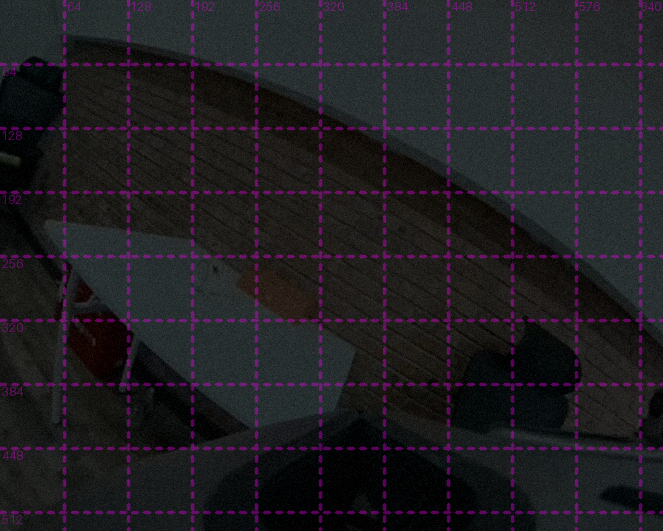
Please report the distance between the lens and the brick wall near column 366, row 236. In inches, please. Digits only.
36.6

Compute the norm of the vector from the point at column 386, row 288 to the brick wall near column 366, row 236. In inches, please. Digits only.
7.6

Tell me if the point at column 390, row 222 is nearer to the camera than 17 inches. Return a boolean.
false

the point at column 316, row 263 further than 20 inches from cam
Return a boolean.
true

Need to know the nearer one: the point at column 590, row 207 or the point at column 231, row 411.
point at column 231, row 411

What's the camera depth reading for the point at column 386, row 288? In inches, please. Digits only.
35.9

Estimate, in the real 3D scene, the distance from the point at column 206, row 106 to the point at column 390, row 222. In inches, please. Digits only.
37.3

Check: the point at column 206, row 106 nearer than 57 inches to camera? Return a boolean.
true

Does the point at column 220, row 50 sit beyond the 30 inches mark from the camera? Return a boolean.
true

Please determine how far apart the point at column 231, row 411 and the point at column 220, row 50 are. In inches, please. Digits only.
49.0

